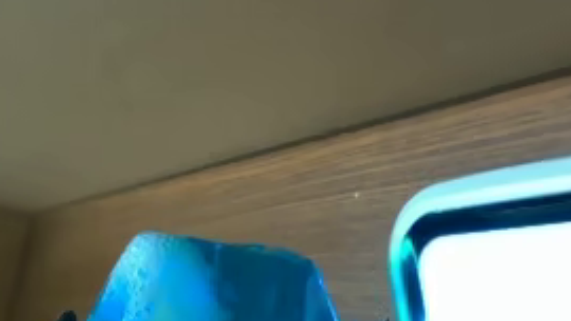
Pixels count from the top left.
> Let me check the distance from the surface at (11, 68) to the surface at (328, 115). (Unit: cm) Number only.
17.5
> Give the 3D distance separating the surface at (523, 148) and the surface at (476, 267). (Unit: cm) Number only.
11.8
> Please report the distance between the lens and the surface at (529, 231). (Unit: cm) Number only.
16.9
